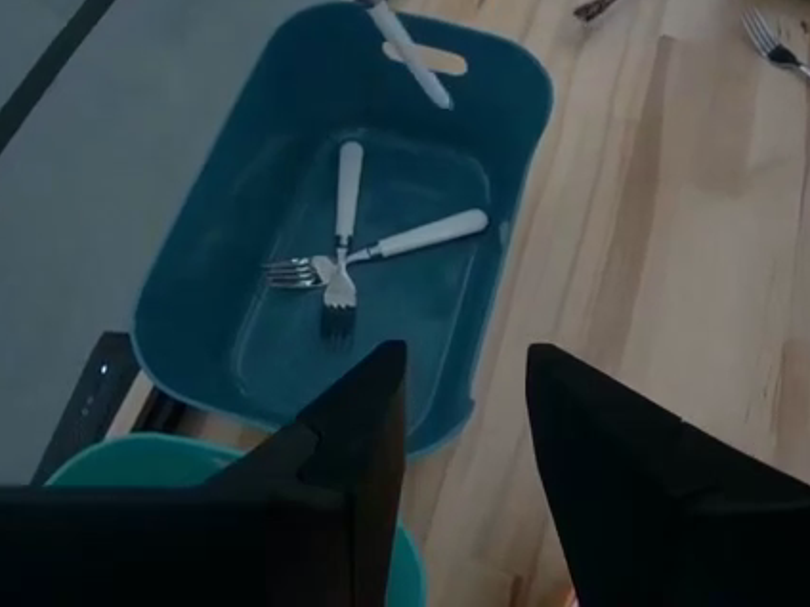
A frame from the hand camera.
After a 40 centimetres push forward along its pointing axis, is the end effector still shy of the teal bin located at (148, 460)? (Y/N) N
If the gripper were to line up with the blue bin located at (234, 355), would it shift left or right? To grasp the blue bin located at (234, 355), the jaws have to slide left.
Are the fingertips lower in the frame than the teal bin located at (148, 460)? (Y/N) N.
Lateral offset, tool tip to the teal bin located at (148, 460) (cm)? For the fingers to line up with the teal bin located at (148, 460), the hand should shift 14.9 centimetres to the left.
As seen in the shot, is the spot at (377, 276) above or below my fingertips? The spot at (377, 276) appears above the fingertips in the shot.
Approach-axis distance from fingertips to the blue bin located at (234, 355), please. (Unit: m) To be level with the blue bin located at (234, 355), the gripper must still advance 0.280 metres.
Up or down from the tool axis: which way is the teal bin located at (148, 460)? For pointing at the teal bin located at (148, 460), the required vertical shift in the end effector's frame is down.
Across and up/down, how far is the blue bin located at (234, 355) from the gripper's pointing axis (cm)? The alignment correction needed for the blue bin located at (234, 355) in the gripper's own frame is 14.0 centimetres to the left and 14.4 centimetres down.
